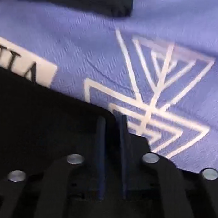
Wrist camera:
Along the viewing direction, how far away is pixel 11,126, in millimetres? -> 101
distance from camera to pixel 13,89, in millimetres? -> 104
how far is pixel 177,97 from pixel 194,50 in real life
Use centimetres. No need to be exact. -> 4
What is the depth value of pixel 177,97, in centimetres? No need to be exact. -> 11
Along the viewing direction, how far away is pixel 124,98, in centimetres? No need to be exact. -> 11
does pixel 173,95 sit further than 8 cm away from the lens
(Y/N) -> Y
